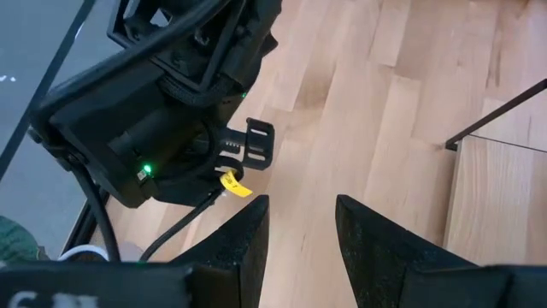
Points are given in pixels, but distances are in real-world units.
How distant is pixel (165, 121) from pixel (89, 57)? Answer: 177 centimetres
depth from camera for pixel (165, 121) Answer: 16 centimetres
Report the depth value at pixel (274, 77). Answer: 47 centimetres
What's the distance from my viewpoint to pixel (478, 101)? Answer: 43 centimetres
Which is farther out, pixel (220, 200) or pixel (89, 57)? Answer: pixel (89, 57)
Report the depth value at pixel (362, 68). Answer: 46 centimetres
What's the camera's distance to pixel (414, 81)? Answer: 45 centimetres
